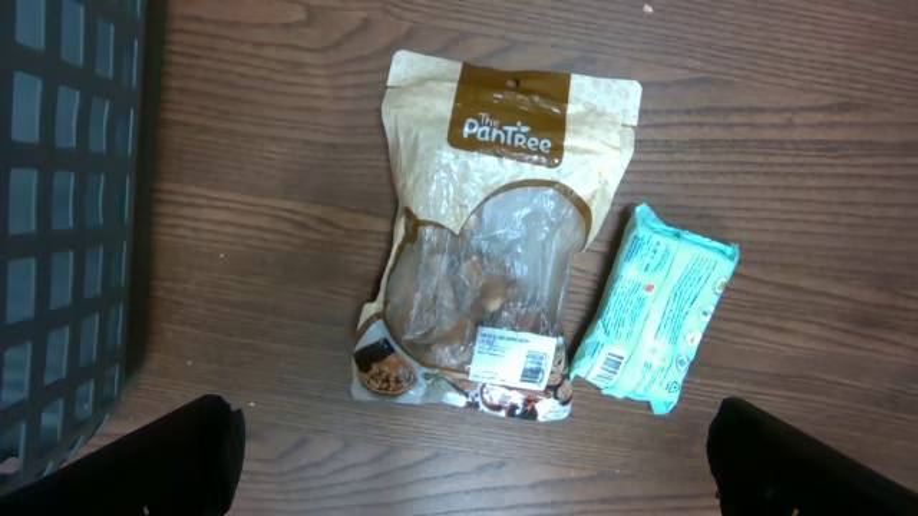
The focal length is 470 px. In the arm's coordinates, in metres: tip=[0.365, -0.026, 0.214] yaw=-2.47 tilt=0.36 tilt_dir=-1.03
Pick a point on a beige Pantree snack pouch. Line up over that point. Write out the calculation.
Beige Pantree snack pouch: at (511, 141)
Going straight down, the gripper lands at: (444, 281)
Error right in the picture ≈ 0.039 m
Error up in the picture ≈ 0.085 m
Picture right, in the arm's axes = (cos(yaw), sin(yaw)) = (cos(-2.47), sin(-2.47)) = (-0.783, -0.622)
Picture up, in the arm's axes = (-sin(yaw), cos(yaw)) = (0.622, -0.783)
Move = error right × picture right + error up × picture up = 0.039 × (-0.783, -0.622) + 0.085 × (0.622, -0.783) = (0.022, -0.091) m
New position = tip + move = (0.365, -0.026) + (0.022, -0.091) = (0.387, -0.117) m
Length of the move = √(0.022² + (-0.091)²) = 0.094 m
Lined up before moving (within 0.02 m)? 0.094 ≥ 0.02, so no
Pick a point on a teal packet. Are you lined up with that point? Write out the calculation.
Teal packet: at (674, 267)
Going straight down, the gripper lands at: (444, 281)
Error right in the picture ≈ 0.144 m
Error up in the picture ≈ 0.009 m
Picture right, in the arm's axes = (cos(yaw), sin(yaw)) = (cos(-2.47), sin(-2.47)) = (-0.783, -0.622)
Picture up, in the arm's axes = (-sin(yaw), cos(yaw)) = (0.622, -0.783)
Move = error right × picture right + error up × picture up = 0.144 × (-0.783, -0.622) + 0.009 × (0.622, -0.783) = (-0.107, -0.097) m
New position = tip + move = (0.365, -0.026) + (-0.107, -0.097) = (0.258, -0.123) m
Length of the move = √((-0.107)² + (-0.097)²) = 0.144 m
Lined up (within 0.02 m)? 0.144 ≥ 0.02, so no
